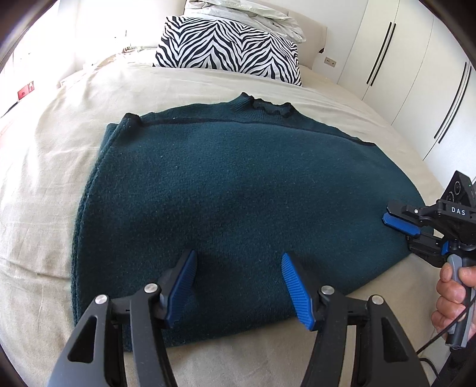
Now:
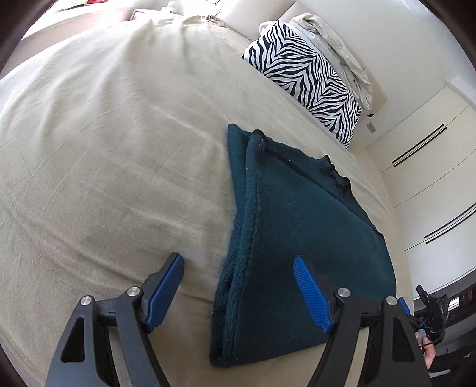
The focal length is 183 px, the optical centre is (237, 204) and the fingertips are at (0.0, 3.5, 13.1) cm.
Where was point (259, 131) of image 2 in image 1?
[128, 114]
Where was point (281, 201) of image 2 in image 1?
[145, 159]
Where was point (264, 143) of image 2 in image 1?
[132, 120]
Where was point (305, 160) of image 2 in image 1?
[209, 108]
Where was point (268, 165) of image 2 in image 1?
[140, 136]
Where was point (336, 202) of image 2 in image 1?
[264, 127]
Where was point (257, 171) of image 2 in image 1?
[111, 148]
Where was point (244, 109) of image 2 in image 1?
[132, 107]
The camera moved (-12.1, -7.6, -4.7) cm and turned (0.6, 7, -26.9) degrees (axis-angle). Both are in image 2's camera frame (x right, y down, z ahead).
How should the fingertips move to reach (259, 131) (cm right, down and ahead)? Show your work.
Same point in image 1: (128, 114)
Lens distortion: too large to triangulate
Estimated depth ≈ 22.2 cm
Right of the camera ≈ 2.8 cm
Down from the camera ≈ -9.5 cm
From the fingertips = (right, down, depth) − fingertips = (2.8, -9.5, 22.2) − (0.0, 3.5, 13.1) = (2.8, -13.0, 9.1) cm
Between the fingers? no
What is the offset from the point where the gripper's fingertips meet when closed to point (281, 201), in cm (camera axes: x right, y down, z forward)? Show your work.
Same point in image 1: (145, 159)
Lens distortion: large, but it has little effect on this depth
Corrected for the turn = (145, 159) rotated by (-0.6, -7, 26.9) degrees = (149, 114)
Disparity in x = 149 − 281 = -132 px
Pixels from centre = 149 − 237 = -88 px
Depth = (focal length × move right − pixels from centre × move ahead) ÷ disparity = (183 × (-12.1) − (-88) × (-4.7)) ÷ (-132) = (-2214.3 − 413.6) ÷ (-132) = -2627.9 ÷ (-132) = 19.9 cm
Right of the camera = (x − centre x) × depth ÷ focal length = (281 − 237) × 19.9 ÷ 183 = 4.8 cm
Down from the camera = (y − centre y) × depth ÷ focal length = (201 − 204) × 19.9 ÷ 183 = -0.3 cm
From the fingertips = (right, down, depth) − fingertips = (4.8, -0.3, 19.9) − (0.0, 3.5, 13.1) = (4.8, -3.8, 6.8) cm
Between the fingers? no
